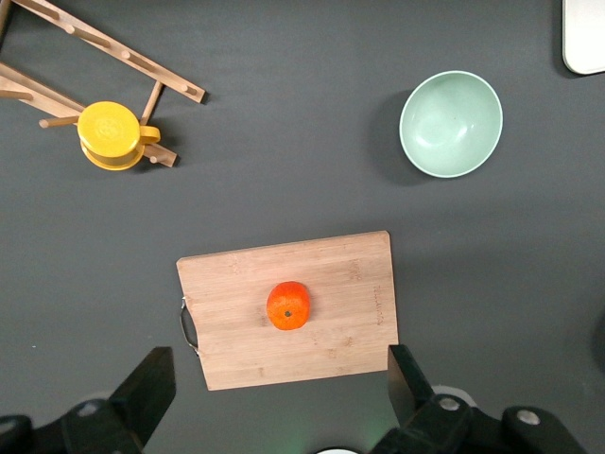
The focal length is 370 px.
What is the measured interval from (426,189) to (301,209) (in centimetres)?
19.2

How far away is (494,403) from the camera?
0.646m

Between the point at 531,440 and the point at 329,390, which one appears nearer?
the point at 531,440

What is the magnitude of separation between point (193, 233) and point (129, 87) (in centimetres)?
22.6

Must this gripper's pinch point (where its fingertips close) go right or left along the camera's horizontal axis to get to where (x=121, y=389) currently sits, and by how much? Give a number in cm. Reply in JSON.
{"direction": "left", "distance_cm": 4.9}

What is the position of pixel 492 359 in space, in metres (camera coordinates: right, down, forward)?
(0.321, 0.221, 0.624)

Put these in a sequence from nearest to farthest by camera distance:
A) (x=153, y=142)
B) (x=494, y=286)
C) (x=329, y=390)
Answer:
(x=153, y=142), (x=494, y=286), (x=329, y=390)

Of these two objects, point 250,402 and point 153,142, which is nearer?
point 153,142

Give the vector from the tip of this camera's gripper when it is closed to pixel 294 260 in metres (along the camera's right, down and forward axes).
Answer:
(-0.006, -0.017, 0.402)

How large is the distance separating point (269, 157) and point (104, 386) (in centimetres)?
49.5

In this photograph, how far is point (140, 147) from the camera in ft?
1.551

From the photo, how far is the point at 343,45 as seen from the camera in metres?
0.503

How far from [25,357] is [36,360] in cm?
1.9

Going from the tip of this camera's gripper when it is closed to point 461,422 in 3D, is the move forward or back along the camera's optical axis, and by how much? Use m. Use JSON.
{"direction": "back", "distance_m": 0.067}

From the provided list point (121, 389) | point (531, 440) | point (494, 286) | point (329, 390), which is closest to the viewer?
point (531, 440)

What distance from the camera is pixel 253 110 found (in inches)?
20.62

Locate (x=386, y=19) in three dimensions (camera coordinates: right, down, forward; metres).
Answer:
(0.110, -0.288, 0.495)

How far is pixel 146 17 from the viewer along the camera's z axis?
49.3 centimetres

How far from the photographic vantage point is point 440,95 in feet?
1.644

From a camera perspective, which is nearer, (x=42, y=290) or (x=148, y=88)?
(x=148, y=88)

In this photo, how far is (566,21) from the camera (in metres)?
0.491

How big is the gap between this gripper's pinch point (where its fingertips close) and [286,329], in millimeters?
383

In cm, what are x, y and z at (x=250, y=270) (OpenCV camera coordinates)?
(-8.4, 6.1, 57.0)

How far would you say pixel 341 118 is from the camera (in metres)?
0.527

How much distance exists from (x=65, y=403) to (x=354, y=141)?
26.46 inches

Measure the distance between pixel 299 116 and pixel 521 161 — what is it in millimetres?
337

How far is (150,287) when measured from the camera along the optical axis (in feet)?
1.941
